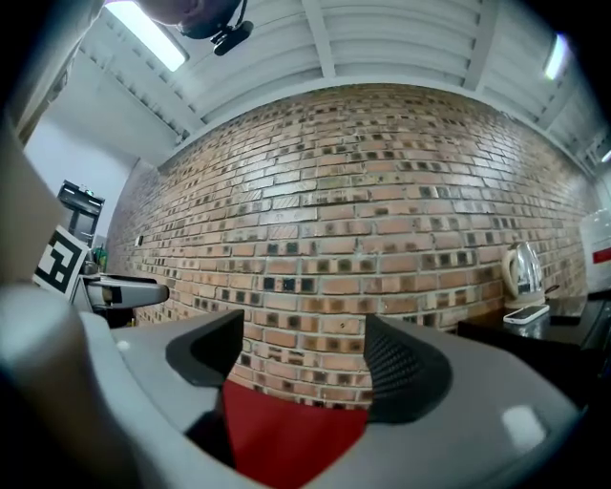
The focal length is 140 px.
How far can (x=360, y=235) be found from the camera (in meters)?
0.370

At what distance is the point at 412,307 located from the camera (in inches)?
11.23

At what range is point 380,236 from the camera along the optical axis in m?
0.352

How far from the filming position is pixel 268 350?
0.354m

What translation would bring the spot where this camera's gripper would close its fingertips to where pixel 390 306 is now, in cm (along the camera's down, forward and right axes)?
(10.7, 19.7, 21.8)

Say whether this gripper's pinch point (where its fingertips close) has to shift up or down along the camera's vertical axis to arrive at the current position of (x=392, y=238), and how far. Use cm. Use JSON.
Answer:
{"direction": "up", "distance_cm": 5.9}

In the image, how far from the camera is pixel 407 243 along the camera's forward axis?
326 mm

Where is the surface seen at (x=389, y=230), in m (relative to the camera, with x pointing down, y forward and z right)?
(-0.026, 0.348, 0.226)

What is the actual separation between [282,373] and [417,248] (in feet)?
1.657

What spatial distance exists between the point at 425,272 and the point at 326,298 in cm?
26.1

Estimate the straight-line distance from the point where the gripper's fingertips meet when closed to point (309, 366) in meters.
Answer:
0.351

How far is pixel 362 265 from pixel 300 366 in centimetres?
32.1

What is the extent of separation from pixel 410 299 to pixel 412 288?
26 millimetres

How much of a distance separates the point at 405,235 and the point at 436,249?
0.095 m

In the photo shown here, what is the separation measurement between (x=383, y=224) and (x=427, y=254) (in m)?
0.140

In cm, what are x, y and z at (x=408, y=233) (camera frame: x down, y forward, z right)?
(-1.9, 33.0, 27.2)

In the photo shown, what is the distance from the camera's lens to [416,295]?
28.9 cm

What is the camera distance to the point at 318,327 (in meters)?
0.340

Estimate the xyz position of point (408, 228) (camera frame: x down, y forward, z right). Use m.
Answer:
(-0.031, 0.333, 0.274)

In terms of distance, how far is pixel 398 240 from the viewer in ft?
1.099

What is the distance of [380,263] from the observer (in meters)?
0.337
